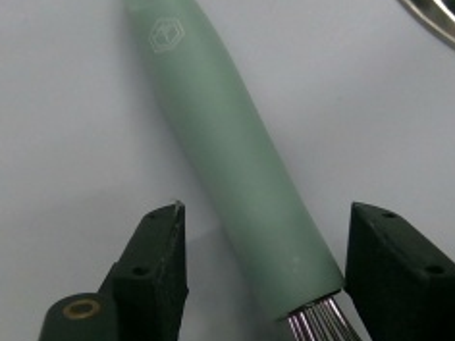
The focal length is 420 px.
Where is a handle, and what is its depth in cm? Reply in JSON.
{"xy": [288, 261], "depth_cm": 10.1}
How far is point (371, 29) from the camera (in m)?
0.151
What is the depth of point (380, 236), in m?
0.082
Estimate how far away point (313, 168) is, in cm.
13.7
